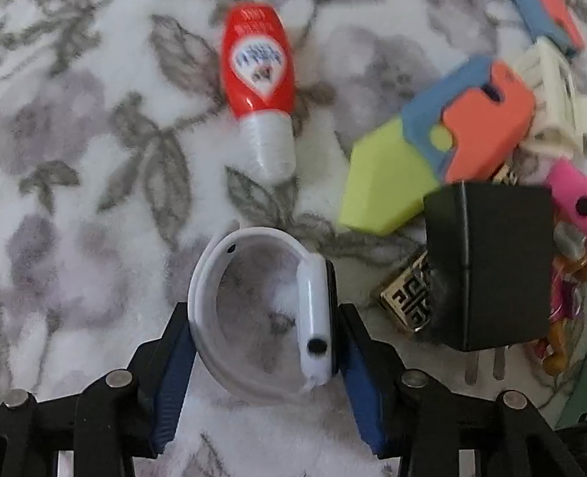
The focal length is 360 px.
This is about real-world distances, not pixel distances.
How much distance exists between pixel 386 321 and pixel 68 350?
0.422ft

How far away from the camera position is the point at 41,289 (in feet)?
0.398

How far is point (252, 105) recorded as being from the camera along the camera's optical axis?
0.388 feet

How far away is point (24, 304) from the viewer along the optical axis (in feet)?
0.394

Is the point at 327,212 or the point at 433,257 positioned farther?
the point at 327,212

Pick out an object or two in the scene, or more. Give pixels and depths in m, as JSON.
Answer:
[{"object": "gold charm", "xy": [405, 299], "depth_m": 0.118}, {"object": "red bottle", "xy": [261, 89], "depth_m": 0.117}, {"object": "floral blanket", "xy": [34, 172], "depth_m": 0.126}, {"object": "white smartwatch", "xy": [264, 316], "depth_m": 0.128}, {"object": "black adapter", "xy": [489, 264], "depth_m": 0.091}, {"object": "cream clip", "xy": [552, 97], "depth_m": 0.115}]

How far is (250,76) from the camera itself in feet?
0.386

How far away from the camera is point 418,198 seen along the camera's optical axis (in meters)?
0.122

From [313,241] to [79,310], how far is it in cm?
9.8

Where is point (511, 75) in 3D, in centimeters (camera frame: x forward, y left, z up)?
(12.3, -9.8, 7.0)

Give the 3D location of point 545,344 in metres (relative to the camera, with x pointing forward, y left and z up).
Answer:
(0.120, -0.111, -0.047)

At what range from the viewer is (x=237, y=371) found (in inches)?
4.32

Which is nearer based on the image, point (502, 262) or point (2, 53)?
point (502, 262)

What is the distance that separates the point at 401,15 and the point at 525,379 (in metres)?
0.186

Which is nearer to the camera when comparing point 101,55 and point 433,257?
point 433,257

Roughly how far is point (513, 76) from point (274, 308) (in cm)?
14.3

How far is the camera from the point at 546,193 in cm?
9.4

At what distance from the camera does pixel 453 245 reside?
0.321ft
